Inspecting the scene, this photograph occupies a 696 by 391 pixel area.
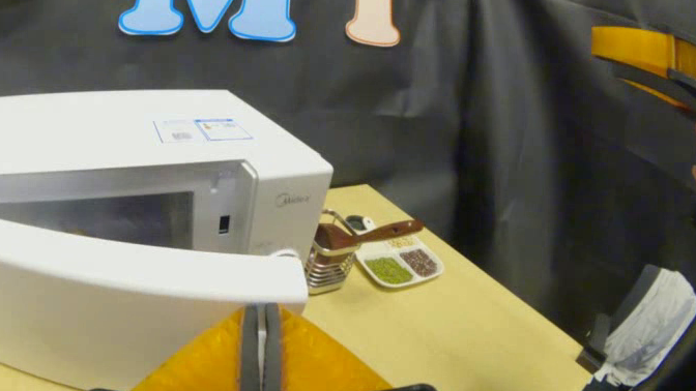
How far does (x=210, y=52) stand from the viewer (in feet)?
1.786

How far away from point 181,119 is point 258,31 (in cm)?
39.0

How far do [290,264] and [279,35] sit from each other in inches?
24.75

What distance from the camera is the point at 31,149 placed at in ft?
0.573

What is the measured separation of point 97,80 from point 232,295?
22.21 inches

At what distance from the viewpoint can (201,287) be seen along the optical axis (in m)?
0.126

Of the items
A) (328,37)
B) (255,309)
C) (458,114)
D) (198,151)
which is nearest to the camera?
(255,309)

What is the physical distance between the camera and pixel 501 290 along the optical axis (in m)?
0.614

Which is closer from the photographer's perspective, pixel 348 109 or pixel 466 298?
pixel 466 298

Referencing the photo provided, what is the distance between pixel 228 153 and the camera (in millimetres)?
266

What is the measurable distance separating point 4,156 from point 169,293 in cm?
20.8

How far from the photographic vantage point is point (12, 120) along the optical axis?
8.04 inches

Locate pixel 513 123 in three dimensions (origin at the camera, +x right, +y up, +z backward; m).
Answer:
(0.504, 0.217, -0.878)

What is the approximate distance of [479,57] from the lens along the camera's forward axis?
0.881 metres

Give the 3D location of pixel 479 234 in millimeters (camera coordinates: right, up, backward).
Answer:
(430, -147, -1013)

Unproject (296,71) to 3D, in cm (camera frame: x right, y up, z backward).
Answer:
(-10.3, 30.7, -67.4)

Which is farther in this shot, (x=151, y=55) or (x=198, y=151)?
(x=151, y=55)

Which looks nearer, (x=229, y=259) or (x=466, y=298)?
(x=229, y=259)

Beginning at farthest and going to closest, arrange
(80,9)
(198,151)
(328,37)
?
(328,37)
(80,9)
(198,151)

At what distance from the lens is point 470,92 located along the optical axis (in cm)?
94.6

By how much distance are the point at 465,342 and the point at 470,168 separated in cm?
67.1

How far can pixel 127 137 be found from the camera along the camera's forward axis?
0.799ft

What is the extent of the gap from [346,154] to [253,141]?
0.534 m
